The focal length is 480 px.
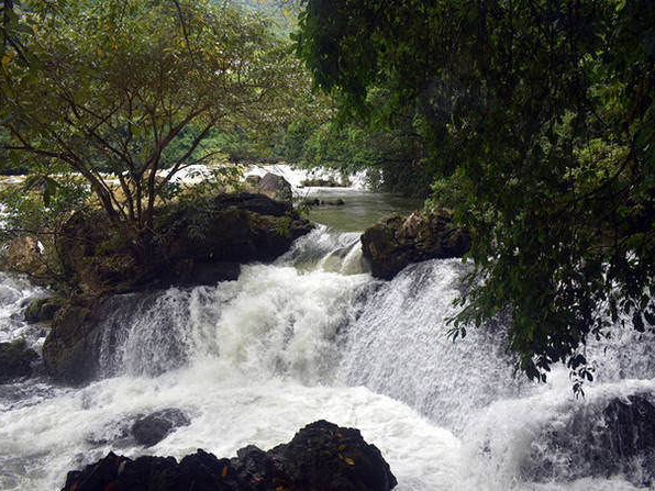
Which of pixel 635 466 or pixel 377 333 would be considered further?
pixel 377 333

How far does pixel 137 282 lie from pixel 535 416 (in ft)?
26.9

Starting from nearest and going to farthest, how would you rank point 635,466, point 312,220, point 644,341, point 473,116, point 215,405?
point 473,116, point 635,466, point 644,341, point 215,405, point 312,220

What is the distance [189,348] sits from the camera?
9.08 metres

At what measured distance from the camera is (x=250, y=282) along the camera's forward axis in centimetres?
1008

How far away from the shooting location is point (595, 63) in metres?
2.89

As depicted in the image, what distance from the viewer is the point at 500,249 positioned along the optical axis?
10.1ft

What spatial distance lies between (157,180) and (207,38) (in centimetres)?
394

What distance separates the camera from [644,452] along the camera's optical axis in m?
4.49

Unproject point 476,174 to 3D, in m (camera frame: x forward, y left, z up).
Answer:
(3.23, -1.02, 0.49)

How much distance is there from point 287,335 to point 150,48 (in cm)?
540

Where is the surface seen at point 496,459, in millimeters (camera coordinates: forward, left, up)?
(5094, -1820, -2312)

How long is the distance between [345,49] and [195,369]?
7.03 meters

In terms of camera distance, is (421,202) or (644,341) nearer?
(644,341)

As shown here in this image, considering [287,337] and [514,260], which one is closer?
[514,260]

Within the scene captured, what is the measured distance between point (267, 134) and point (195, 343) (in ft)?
14.6

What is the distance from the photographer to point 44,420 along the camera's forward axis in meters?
7.51

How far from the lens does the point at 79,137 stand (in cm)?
757

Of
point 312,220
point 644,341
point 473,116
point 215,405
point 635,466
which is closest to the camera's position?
point 473,116

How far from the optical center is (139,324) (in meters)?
9.42

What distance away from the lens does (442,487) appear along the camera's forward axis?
203 inches

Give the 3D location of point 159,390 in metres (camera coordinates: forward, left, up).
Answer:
(8.36, 2.93, -2.53)

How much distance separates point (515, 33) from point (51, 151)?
7.37 metres
